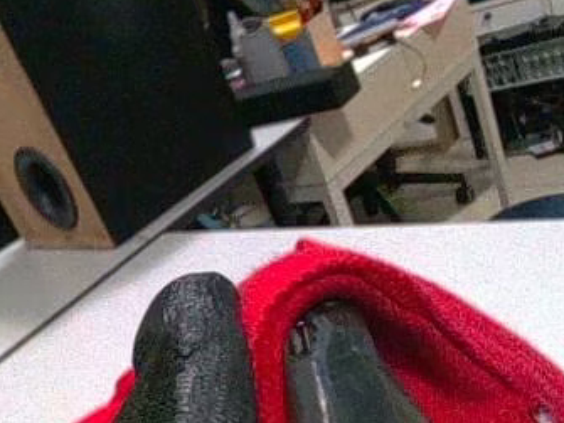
Now determine: the spot at (x=244, y=342) or the spot at (x=332, y=78), which is farther from the camera? -> The spot at (x=332, y=78)
How far off is the spot at (x=413, y=26) from whoever took this picture in centimeters? -> ~118.4cm
Quick one: depth of the spot at (x=42, y=169) in centimeters? -> ~75.8cm
how about the spot at (x=177, y=400), is it farther than 3cm from the camera
Write 1 for yes and 0 for no. -> 1
What's the depth to the spot at (x=270, y=96) in centimeters? -> ~95.5cm
What's the range from the camera to the spot at (x=305, y=37) in centimeters? -> ~103.3cm
How far are the spot at (x=177, y=400) and the spot at (x=332, y=78) from each other in centimeters? -> ~87.2cm
